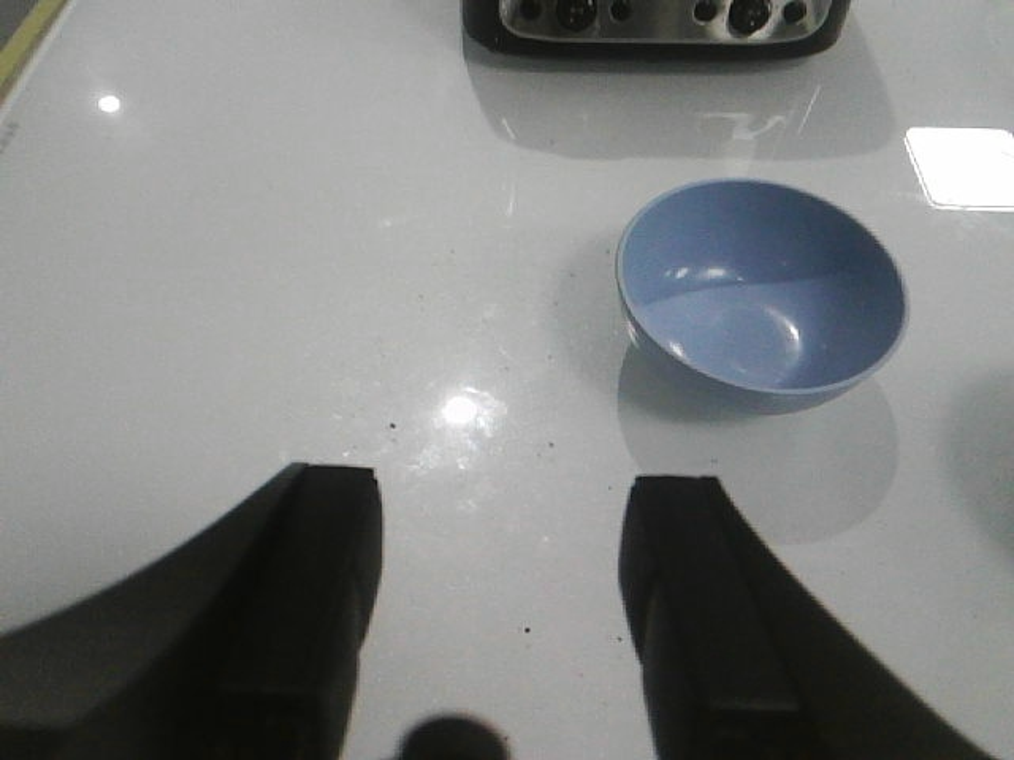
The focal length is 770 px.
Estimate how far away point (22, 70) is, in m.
0.546
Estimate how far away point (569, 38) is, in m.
0.528
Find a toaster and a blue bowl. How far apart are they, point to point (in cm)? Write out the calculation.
Toaster: pixel (558, 27), depth ~ 52.5 cm
Blue bowl: pixel (762, 296), depth ~ 42.7 cm
Gap across the image ~ 21.5 cm
Depth gap = 52.5 - 42.7 = 9.8 cm
Straight-line distance = sqrt(gap across the image**2 + depth gap**2) = sqrt(21.5**2 + 9.8**2) = 23.6 cm
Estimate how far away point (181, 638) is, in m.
0.072
